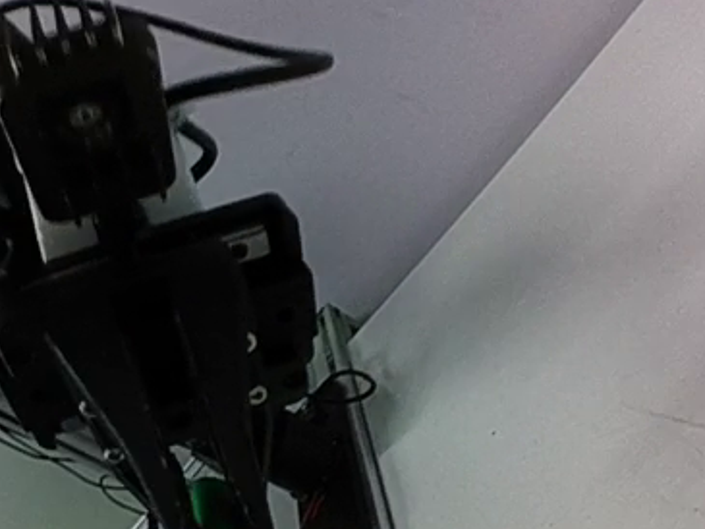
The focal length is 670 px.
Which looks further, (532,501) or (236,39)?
(236,39)

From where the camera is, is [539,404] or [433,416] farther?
[433,416]

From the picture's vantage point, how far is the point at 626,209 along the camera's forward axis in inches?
18.02

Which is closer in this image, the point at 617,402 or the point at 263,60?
the point at 617,402

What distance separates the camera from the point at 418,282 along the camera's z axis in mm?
646

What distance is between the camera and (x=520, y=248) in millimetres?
541

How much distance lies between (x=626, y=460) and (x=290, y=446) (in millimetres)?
277

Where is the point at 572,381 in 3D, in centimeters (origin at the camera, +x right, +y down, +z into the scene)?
(14.4, 7.3, 41.4)

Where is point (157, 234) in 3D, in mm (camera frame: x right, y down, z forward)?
(-58, -9, 192)

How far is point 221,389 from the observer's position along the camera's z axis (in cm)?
16.1

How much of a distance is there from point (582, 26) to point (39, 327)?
58.7 cm

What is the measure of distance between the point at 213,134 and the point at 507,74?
28.2 cm

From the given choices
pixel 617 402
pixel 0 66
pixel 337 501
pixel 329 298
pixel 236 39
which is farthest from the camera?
pixel 329 298

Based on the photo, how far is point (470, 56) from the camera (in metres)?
0.60

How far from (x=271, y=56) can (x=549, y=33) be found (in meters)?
0.26

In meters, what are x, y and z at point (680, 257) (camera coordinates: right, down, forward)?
(0.210, -0.009, 0.393)

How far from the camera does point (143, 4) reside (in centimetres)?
53.5

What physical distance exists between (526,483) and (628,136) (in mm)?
283

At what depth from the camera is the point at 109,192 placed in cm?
15.6

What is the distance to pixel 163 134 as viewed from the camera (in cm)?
15.0

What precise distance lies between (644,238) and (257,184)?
0.35m

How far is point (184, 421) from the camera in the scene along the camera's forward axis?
0.20 metres

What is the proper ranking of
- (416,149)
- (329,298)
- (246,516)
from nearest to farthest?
(246,516)
(416,149)
(329,298)
